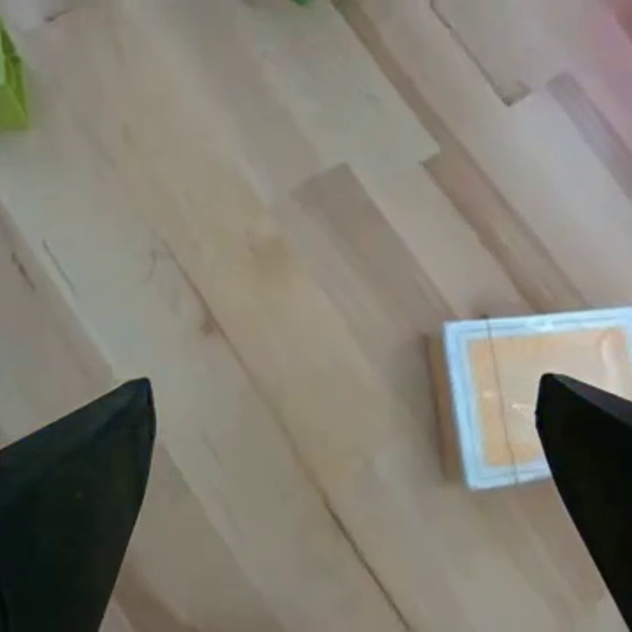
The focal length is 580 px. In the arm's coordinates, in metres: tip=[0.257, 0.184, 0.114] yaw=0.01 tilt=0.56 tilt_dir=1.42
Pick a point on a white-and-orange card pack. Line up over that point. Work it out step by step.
White-and-orange card pack: at (506, 397)
Going straight down, the gripper lands at: (303, 417)
Gap right in the picture ~ 0.081 m
Gap up in the picture ~ 0.007 m
Picture right, in the arm's axes = (cos(yaw), sin(yaw)) = (cos(0.01), sin(0.01)) = (1.000, 0.010)
Picture up, in the arm's axes = (-sin(yaw), cos(yaw)) = (-0.010, 1.000)
Move = gap right * picture right + gap up * picture up = 0.081 * (1.000, 0.010) + 0.007 * (-0.010, 1.000) = (0.081, 0.008) m
Target = tip + move = (0.257, 0.184) + (0.081, 0.008) = (0.338, 0.192) m
Length of the move = sqrt(0.081**2 + 0.008**2) = 0.081 m
Lined up before moving (within 0.02 m)? 0.081 >= 0.02, so no
